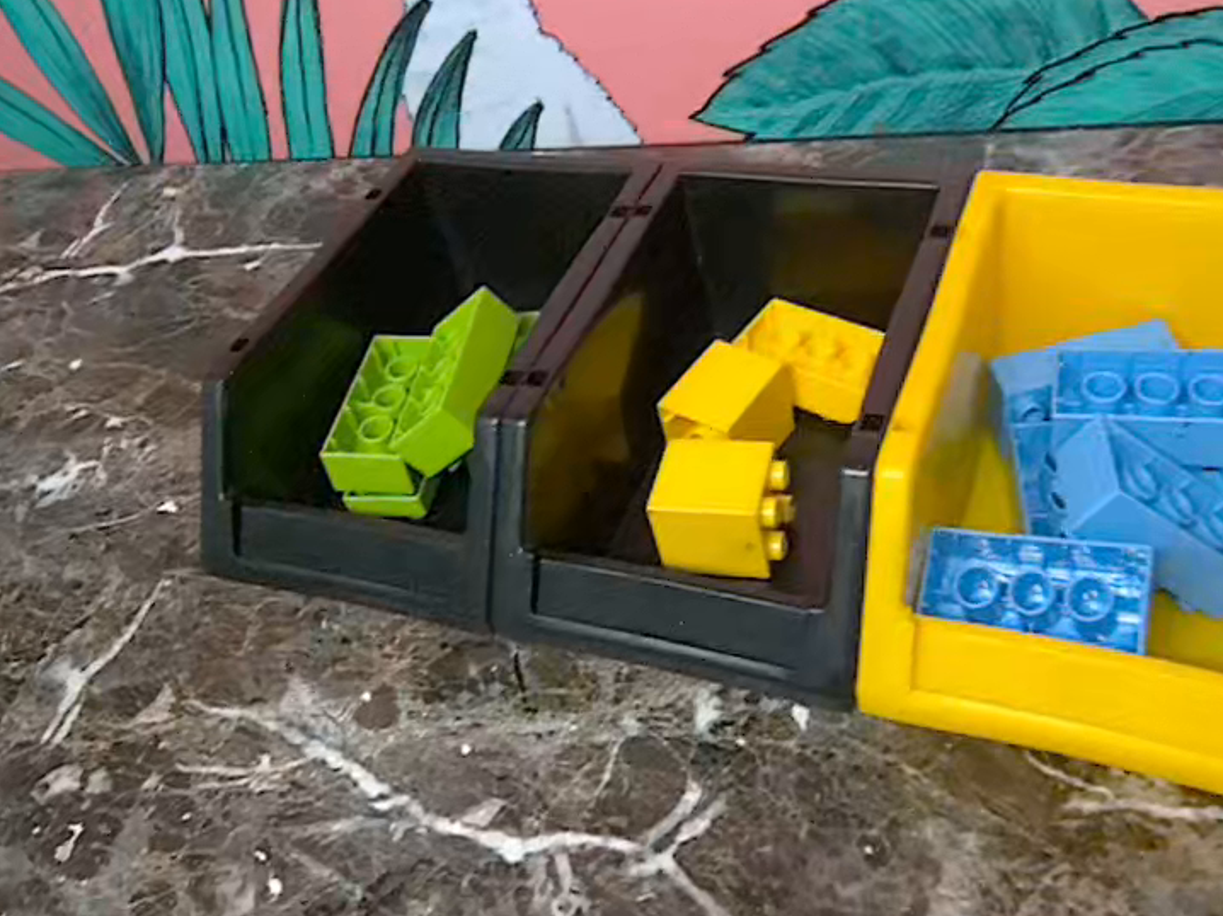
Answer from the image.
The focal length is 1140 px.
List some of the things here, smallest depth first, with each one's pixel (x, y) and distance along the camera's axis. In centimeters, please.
- blue toy block: [1063, 589]; 32.5 cm
- yellow toy block: [721, 506]; 37.6 cm
- blue toy block: [1024, 380]; 39.1 cm
- yellow toy block: [731, 390]; 41.2 cm
- green toy block: [409, 412]; 42.3 cm
- yellow toy block: [830, 360]; 43.4 cm
- black bin: [697, 252]; 45.5 cm
- black bin: [414, 242]; 48.3 cm

